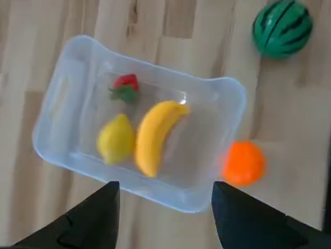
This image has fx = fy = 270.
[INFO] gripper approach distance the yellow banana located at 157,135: 200 mm
